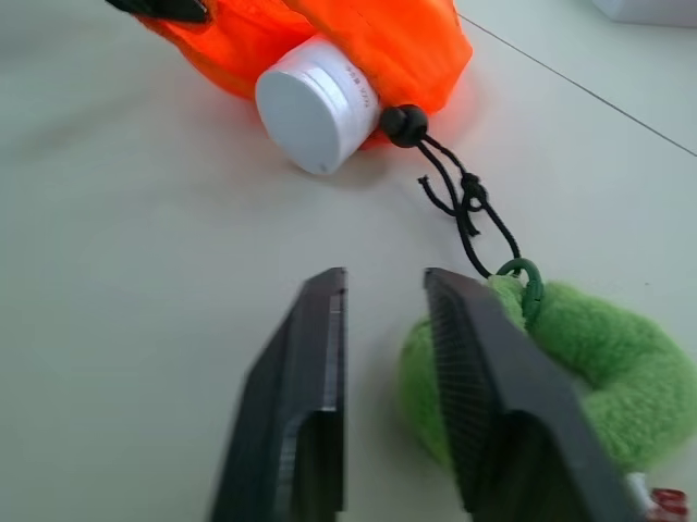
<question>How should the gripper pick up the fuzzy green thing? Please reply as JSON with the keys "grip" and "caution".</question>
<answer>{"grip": "close gently around the soft plush part", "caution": "avoid snagging the cord looped near it"}</answer>
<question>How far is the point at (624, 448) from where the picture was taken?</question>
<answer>9.8 centimetres.</answer>
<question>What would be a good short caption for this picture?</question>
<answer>Gripper reaching over a cluttered pale surface</answer>
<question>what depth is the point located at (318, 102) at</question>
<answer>15.4 centimetres.</answer>
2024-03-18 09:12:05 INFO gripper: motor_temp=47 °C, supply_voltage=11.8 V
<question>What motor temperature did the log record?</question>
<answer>The log recorded a motor temperature of 47 °C.</answer>
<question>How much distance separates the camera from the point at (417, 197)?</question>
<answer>17.1 centimetres.</answer>
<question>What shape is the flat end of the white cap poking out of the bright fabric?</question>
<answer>Round</answer>
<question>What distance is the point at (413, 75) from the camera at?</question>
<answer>17.3 centimetres.</answer>
